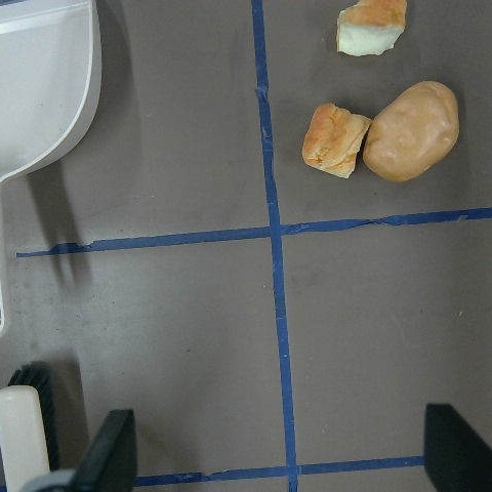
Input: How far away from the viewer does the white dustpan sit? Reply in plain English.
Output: It's about 0.443 m away.
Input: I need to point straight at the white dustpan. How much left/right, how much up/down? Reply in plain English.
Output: Adjust 0.232 m left and 0.182 m up.
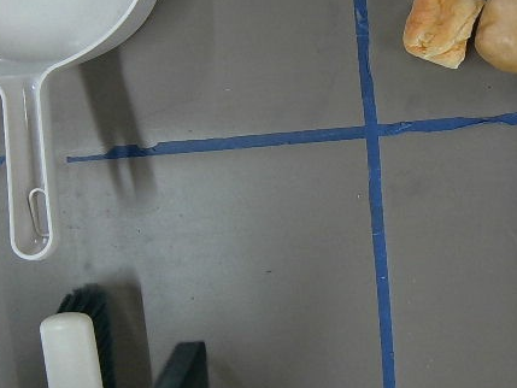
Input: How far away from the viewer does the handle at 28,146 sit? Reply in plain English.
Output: It's about 0.385 m away.
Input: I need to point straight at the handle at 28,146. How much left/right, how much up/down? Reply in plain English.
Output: Adjust 0.221 m left and 0.035 m up.
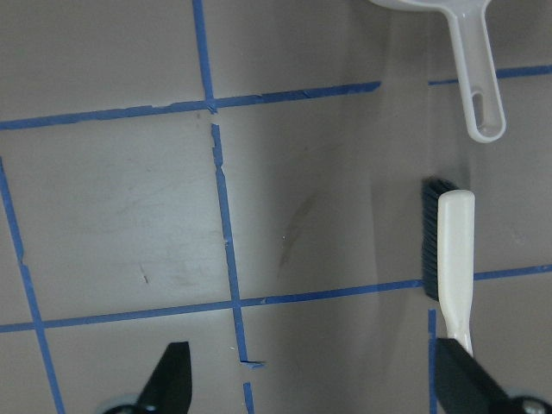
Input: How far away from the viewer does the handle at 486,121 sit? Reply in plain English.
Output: It's about 0.367 m away.
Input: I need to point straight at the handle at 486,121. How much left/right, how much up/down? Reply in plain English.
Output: Adjust 0.176 m right and 0.114 m up.
